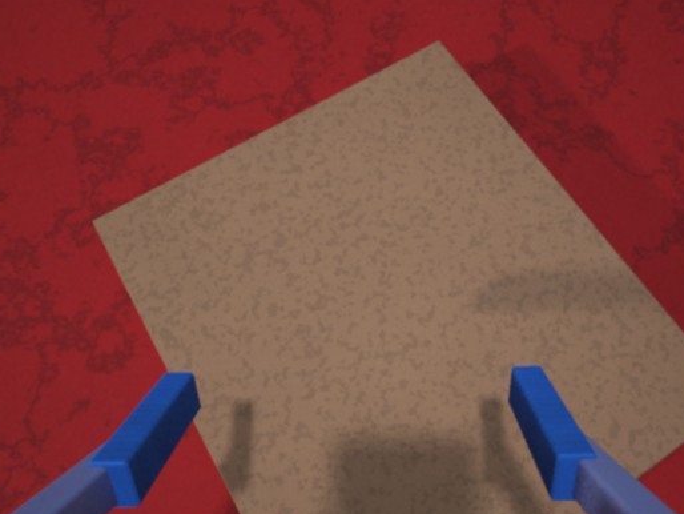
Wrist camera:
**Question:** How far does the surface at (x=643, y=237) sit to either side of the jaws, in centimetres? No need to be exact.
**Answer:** Right 16 cm

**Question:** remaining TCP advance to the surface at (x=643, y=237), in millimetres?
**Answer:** 136 mm

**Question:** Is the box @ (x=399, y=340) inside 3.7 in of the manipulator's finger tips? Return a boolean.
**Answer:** True

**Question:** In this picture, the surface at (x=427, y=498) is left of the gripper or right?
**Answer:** Right

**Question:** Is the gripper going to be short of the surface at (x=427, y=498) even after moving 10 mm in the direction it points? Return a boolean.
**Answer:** True

